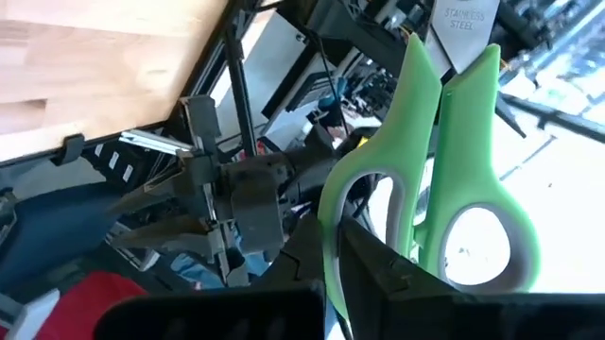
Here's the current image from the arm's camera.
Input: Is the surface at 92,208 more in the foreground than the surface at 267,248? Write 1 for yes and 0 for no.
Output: 0
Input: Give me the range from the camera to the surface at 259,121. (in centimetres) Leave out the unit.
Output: 109.5
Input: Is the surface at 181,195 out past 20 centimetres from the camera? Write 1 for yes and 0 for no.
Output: 1
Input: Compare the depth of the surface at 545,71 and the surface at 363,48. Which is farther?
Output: surface at 545,71
